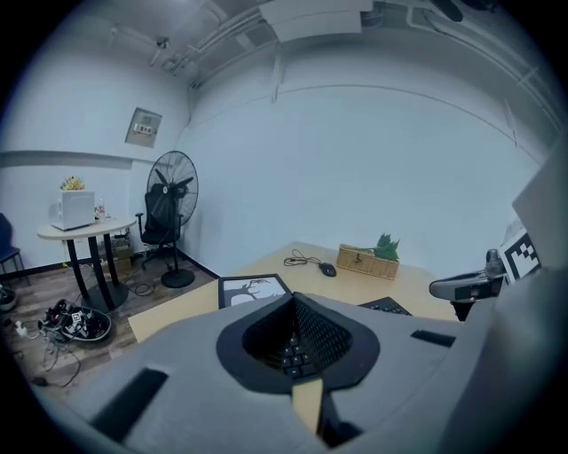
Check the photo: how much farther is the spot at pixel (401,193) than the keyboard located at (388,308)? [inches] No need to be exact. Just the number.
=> 17
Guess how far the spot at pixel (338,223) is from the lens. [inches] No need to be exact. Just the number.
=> 36
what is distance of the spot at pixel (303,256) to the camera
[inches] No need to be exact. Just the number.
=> 28
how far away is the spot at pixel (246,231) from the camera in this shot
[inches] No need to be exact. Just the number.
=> 48
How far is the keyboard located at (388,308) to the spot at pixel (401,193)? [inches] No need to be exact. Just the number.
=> 31
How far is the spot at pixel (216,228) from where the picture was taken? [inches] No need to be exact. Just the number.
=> 55
